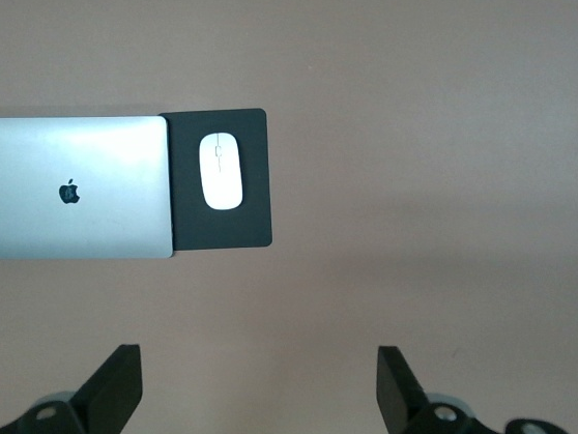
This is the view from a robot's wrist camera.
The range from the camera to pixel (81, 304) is 62.8 centimetres.
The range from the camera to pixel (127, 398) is 14.2 centimetres.
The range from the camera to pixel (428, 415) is 10.8 centimetres.
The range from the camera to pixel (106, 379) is 12.7 centimetres.
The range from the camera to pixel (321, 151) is 60.6 centimetres.
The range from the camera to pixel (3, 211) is 60.0 centimetres.
